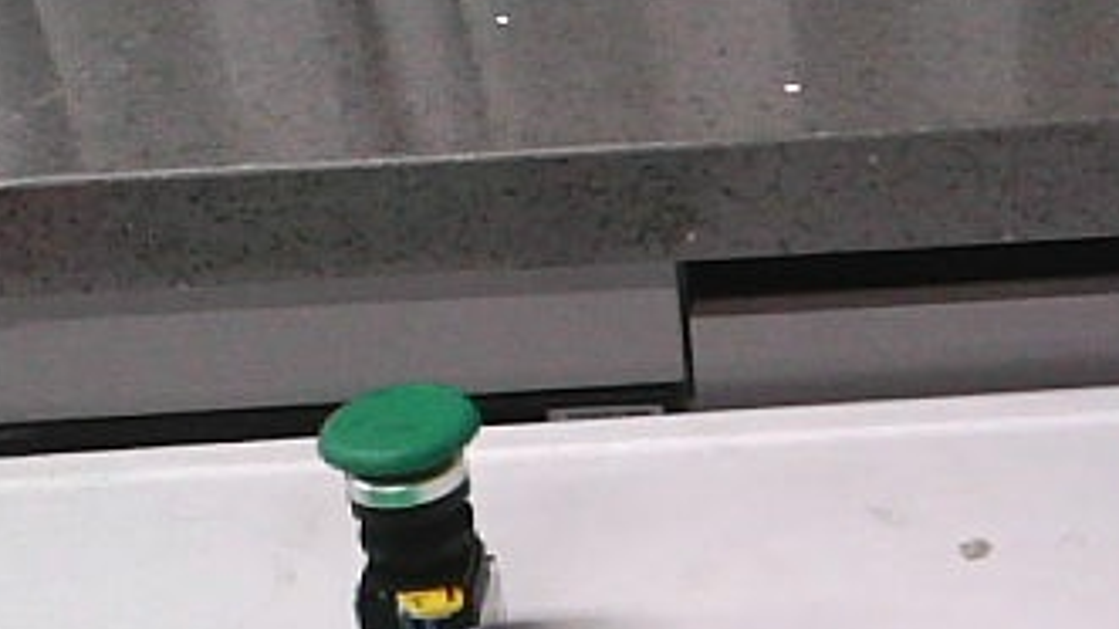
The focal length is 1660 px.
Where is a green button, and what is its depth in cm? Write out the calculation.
Position in the image: (397, 434)
Edges: (318, 441), (479, 421)
Size in pixels = √((479 - 318)² + (441 - 421)²) = 162 px
Physical size ≈ 3.8 cm
Distance = focal length · physical size / size in pixels = 1660 · 3.8 / 162 = 38.9 cm
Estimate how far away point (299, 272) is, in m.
0.53
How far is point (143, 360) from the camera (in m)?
0.56
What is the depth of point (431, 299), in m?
0.55
